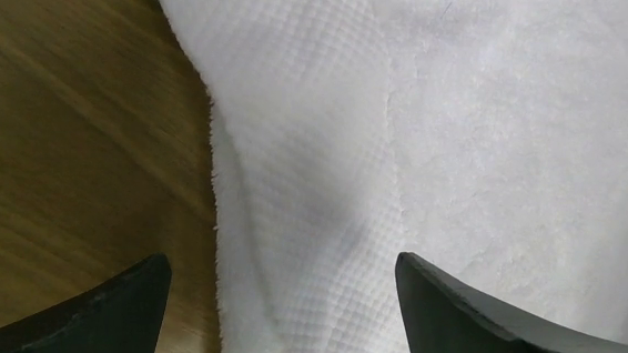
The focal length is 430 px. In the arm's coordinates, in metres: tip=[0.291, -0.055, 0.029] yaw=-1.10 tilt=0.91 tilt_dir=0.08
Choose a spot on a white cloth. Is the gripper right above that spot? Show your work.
White cloth: at (428, 100)
Where the gripper would land: (255, 251)
Error right in the picture: about 0.085 m
Error up in the picture: about 0.064 m
Picture right, in the arm's axes = (cos(yaw), sin(yaw)) = (cos(-1.10), sin(-1.10)) = (0.454, -0.891)
Picture up, in the arm's axes = (-sin(yaw), cos(yaw)) = (0.891, 0.454)
Move = error right * picture right + error up * picture up = 0.085 * (0.454, -0.891) + 0.064 * (0.891, 0.454) = (0.096, -0.047) m
Target = tip + move = (0.291, -0.055) + (0.096, -0.047) = (0.387, -0.102) m
Length of the move = sqrt(0.096^2 + (-0.047)^2) = 0.107 m
Lined up (within 0.02 m)? 0.107 >= 0.02, so no
